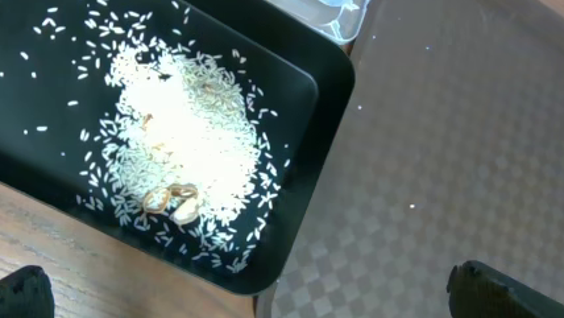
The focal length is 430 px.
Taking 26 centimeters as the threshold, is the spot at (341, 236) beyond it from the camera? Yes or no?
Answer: Yes
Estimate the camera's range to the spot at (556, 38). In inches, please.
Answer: It's roughly 18.2 inches from the lens.
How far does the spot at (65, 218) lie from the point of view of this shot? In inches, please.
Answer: It's about 10.4 inches away.
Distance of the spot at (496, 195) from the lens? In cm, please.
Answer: Looks like 39.4 centimeters.
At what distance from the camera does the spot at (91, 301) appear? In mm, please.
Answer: Roughly 264 millimeters from the viewpoint.
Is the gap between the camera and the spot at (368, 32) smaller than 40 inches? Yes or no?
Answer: Yes
